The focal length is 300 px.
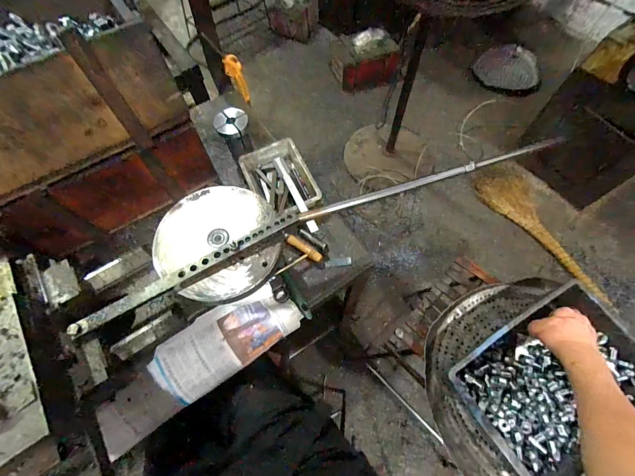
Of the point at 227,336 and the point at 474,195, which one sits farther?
the point at 474,195

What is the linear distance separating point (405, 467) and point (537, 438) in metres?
0.75

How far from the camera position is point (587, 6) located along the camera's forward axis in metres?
1.92

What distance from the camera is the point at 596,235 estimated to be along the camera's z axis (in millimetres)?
1377

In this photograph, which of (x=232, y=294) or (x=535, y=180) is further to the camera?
(x=535, y=180)

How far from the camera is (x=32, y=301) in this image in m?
0.41

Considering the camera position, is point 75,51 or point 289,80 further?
point 289,80

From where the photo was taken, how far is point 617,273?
1.32 m

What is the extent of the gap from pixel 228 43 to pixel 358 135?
1258mm

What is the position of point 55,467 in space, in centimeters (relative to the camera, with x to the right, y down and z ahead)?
(-29.5, 26.0, 34.4)

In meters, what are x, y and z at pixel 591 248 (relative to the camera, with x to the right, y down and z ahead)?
(1.244, 0.048, 1.384)

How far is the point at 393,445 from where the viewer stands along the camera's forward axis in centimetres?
106.7

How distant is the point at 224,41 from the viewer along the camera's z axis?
2203mm

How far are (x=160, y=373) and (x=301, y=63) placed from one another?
2.05 meters

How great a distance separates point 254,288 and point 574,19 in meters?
2.80

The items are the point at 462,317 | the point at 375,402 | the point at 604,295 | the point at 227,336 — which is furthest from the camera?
the point at 604,295

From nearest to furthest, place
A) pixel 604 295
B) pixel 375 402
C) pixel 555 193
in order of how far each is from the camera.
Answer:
pixel 375 402, pixel 604 295, pixel 555 193

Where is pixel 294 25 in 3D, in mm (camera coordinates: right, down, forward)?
(-160, -1447, 2079)

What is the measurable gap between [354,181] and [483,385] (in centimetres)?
113.7

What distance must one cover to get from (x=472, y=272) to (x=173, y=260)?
59.7 cm

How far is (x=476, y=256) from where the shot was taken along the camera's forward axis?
140.7 centimetres

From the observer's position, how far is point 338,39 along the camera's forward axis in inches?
77.12

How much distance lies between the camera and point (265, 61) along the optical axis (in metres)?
2.03
